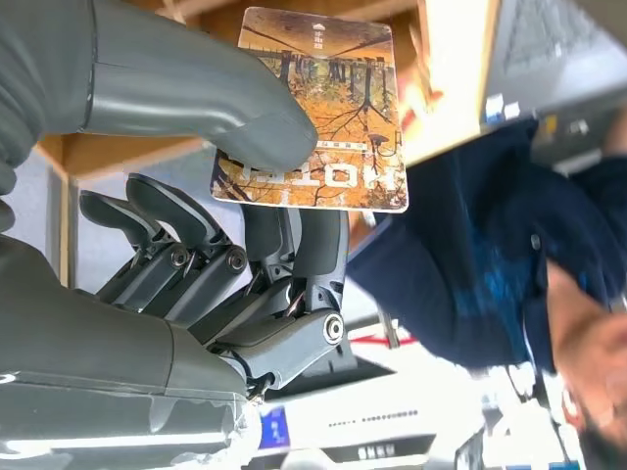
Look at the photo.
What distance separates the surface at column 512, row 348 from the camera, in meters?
Approx. 0.618 m
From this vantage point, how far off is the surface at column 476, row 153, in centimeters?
Approx. 75.4 cm
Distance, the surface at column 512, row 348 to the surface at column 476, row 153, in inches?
Approx. 13.3 in
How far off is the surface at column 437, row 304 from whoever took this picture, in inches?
Approx. 24.4 in
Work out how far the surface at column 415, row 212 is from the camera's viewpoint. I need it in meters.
Approx. 0.658 m
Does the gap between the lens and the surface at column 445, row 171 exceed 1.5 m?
No
